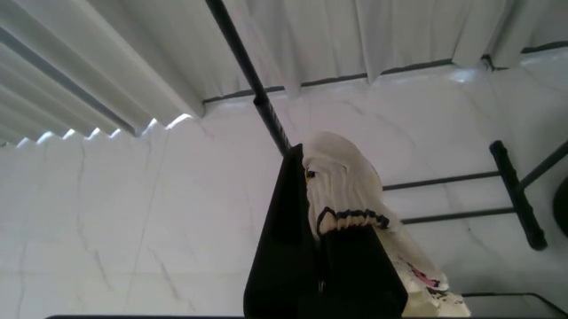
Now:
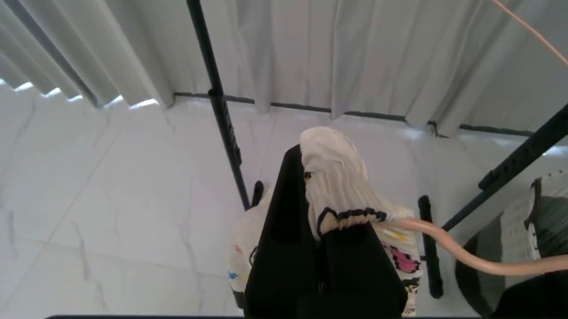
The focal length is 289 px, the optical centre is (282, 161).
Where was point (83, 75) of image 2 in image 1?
[116, 109]
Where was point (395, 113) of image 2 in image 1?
[439, 58]
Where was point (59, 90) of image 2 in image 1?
[98, 130]
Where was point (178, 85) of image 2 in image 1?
[204, 92]
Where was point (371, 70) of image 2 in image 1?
[403, 19]
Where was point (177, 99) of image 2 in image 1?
[207, 107]
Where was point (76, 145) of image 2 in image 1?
[130, 177]
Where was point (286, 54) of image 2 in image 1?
[305, 29]
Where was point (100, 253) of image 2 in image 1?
[182, 273]
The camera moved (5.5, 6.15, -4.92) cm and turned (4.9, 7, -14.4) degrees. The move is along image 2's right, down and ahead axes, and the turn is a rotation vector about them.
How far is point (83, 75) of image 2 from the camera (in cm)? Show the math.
Match in image 1: (116, 109)
Lens distortion: small
With the camera's turn undone = (116, 109) rotated by (-4.9, -7, 14.4) degrees = (86, 84)
Parallax in y = 84 - 75 = 9 px, too small to triangulate
Depth ≈ 141.2 cm
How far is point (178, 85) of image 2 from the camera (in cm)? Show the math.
Match in image 1: (204, 92)
Lens distortion: small
With the camera's turn undone = (204, 92) rotated by (-4.9, -7, 14.4) degrees = (184, 94)
Parallax in y = 94 - 85 = 9 px, too small to triangulate
Depth ≈ 155.3 cm
